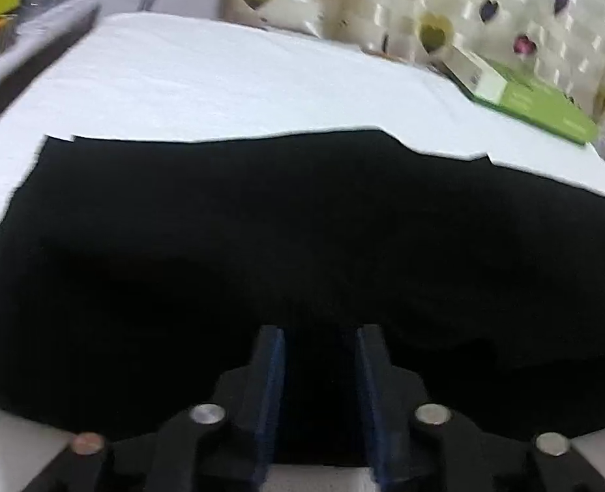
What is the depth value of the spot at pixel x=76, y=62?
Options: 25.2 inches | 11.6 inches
11.6 inches
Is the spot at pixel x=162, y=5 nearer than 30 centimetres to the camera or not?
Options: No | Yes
No
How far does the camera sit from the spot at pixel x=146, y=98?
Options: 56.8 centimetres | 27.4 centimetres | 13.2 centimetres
27.4 centimetres
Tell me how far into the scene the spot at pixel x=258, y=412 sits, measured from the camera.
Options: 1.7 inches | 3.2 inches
3.2 inches
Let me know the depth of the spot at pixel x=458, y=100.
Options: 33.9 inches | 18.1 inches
18.1 inches
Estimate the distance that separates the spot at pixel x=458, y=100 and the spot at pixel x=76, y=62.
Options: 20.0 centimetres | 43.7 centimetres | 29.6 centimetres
43.7 centimetres
